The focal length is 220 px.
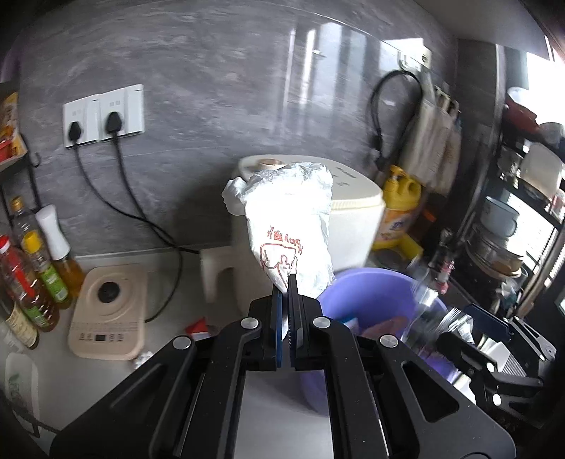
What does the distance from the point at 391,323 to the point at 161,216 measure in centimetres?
44.9

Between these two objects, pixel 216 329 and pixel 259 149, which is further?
pixel 259 149

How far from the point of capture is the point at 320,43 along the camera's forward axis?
1.003ft

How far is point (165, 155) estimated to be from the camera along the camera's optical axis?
0.333 meters

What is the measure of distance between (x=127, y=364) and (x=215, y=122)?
0.445m

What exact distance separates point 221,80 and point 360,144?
33.4 centimetres

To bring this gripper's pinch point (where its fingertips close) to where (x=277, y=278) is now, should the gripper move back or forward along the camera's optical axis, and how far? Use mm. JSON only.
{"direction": "back", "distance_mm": 22}

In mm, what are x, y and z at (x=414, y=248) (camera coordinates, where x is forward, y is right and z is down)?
(531, 373, 62)

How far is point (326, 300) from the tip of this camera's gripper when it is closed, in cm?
13.0

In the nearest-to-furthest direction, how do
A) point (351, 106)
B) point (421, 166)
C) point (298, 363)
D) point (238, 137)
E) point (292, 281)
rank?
point (298, 363)
point (292, 281)
point (238, 137)
point (351, 106)
point (421, 166)

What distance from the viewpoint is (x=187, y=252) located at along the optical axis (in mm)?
442

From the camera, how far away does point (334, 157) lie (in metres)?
0.458

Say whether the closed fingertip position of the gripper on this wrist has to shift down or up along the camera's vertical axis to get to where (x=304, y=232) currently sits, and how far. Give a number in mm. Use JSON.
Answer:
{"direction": "up", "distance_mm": 32}

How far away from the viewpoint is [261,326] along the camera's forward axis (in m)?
0.077

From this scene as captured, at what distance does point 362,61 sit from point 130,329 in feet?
2.262

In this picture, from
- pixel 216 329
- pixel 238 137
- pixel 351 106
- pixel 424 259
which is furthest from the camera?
pixel 424 259

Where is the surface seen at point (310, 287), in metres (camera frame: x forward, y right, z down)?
(0.136, 0.019, 0.040)

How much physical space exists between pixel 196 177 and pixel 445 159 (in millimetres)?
640

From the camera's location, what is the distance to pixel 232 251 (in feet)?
1.069

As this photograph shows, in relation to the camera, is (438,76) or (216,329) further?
(438,76)

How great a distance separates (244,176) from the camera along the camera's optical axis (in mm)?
255

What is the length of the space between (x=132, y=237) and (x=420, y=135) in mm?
711

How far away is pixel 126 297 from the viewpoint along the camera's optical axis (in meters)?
0.323

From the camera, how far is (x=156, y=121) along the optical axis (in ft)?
0.969

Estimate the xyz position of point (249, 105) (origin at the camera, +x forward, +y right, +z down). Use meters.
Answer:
(0.340, -0.058, -0.216)

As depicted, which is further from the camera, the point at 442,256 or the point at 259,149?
the point at 442,256

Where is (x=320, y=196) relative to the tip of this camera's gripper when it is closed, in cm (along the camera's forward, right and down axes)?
(0.5, 2.5, -5.4)
